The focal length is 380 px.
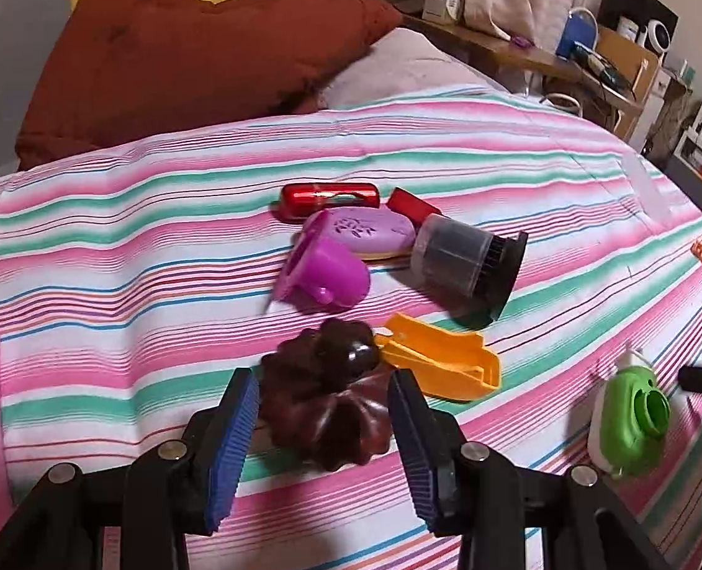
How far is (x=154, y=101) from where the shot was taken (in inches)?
14.11

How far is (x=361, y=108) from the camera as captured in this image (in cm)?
42.2

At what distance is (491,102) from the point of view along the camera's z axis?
0.50m

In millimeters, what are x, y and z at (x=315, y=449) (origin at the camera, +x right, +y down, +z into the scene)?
(-12, 60, 129)

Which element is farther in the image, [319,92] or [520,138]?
[319,92]

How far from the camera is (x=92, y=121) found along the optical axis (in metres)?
0.34

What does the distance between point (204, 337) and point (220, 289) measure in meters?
0.03

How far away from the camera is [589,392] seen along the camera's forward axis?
20.3 cm

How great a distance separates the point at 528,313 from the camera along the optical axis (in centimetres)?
24.3

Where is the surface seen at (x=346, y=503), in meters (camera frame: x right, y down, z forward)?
(0.000, 0.094, 0.145)

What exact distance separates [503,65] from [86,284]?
1014 millimetres

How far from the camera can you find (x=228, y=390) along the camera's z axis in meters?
0.10

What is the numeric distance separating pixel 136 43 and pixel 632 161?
29.76 inches

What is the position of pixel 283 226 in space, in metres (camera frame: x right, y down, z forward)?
(-0.046, -0.040, 0.254)

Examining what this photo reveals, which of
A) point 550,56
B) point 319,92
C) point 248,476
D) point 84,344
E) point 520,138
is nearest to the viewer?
point 248,476

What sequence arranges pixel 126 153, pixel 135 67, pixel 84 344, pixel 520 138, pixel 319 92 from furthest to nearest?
pixel 319 92 > pixel 520 138 > pixel 135 67 > pixel 126 153 > pixel 84 344

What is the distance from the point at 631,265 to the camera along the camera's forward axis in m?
0.31

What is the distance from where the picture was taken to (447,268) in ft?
0.72

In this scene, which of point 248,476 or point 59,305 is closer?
point 248,476

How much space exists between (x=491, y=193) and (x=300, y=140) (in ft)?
0.62

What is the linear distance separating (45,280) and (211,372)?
0.443 ft

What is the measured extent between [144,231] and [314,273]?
0.429 ft
